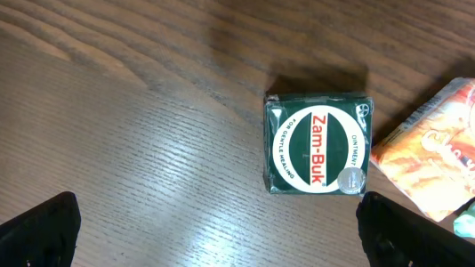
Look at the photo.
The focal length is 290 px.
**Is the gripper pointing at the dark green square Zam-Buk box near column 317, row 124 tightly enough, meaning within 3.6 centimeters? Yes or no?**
No

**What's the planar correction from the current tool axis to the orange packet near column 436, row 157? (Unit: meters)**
Move the gripper 0.129 meters right and 0.027 meters down.

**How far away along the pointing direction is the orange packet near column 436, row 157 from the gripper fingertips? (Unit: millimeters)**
67 millimeters more.

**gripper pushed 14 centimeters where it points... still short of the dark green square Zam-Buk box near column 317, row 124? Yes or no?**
No

